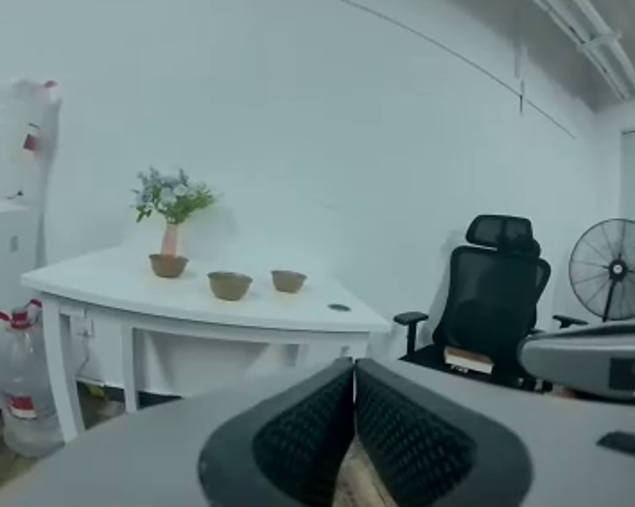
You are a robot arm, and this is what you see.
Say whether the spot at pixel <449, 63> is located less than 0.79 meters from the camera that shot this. No
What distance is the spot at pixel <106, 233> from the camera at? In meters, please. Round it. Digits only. 1.0
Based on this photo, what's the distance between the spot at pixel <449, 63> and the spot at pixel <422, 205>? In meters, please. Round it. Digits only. 0.9
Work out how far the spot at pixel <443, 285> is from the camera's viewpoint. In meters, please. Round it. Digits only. 1.4
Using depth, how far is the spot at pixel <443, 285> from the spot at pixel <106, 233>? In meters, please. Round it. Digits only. 1.7
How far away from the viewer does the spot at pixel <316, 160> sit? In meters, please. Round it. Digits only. 1.2
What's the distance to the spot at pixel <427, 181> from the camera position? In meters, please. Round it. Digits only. 1.3
